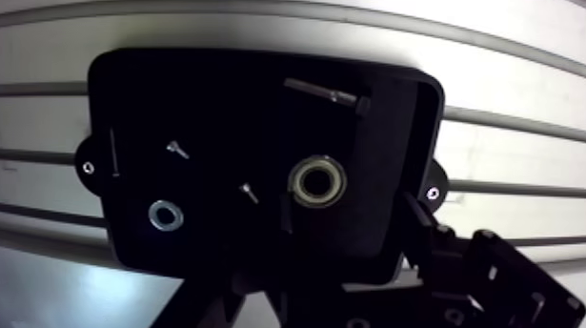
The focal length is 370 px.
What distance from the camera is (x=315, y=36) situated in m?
0.194

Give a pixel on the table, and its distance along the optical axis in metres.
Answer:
(527, 92), 0.208 metres

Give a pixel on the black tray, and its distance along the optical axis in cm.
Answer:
[223, 101], 19.6 cm

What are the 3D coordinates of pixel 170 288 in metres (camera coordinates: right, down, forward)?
(-0.092, 0.094, 0.254)

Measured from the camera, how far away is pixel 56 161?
220 millimetres

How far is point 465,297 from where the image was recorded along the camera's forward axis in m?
0.088

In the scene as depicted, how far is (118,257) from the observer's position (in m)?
0.229

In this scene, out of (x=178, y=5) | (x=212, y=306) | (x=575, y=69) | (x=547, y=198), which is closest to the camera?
(x=212, y=306)

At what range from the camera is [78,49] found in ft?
0.616

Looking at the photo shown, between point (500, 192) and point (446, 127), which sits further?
point (500, 192)

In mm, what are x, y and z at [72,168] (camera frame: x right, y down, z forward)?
(-152, 3, 221)

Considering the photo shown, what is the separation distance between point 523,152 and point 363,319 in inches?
8.36

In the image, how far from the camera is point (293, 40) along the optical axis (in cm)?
19.4

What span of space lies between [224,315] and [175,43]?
150 millimetres

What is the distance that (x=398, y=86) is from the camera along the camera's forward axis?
194mm

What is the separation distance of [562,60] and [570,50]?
10 millimetres

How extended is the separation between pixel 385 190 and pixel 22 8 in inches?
10.32

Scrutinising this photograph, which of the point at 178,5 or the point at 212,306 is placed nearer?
the point at 212,306

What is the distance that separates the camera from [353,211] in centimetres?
22.4
